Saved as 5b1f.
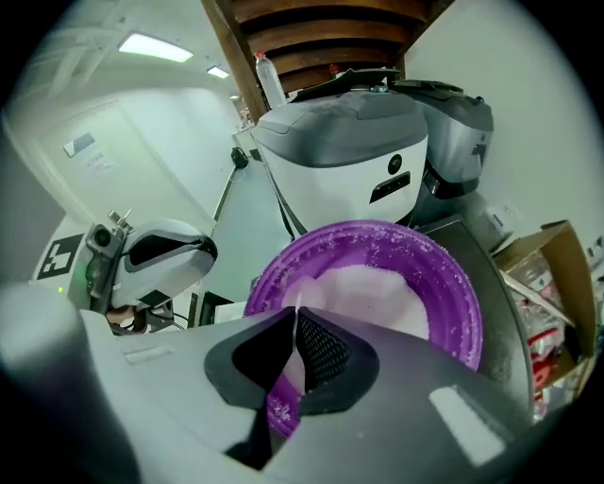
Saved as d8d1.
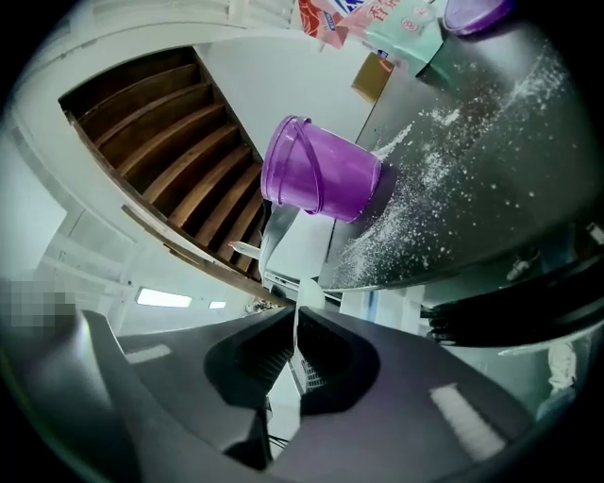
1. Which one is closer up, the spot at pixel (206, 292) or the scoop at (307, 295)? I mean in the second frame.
scoop at (307, 295)
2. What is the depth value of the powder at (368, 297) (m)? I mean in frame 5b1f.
0.14
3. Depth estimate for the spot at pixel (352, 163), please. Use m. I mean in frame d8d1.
0.18
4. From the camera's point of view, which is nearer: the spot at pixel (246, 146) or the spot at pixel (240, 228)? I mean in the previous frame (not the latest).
spot at pixel (240, 228)
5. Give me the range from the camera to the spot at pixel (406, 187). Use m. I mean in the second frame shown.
0.11
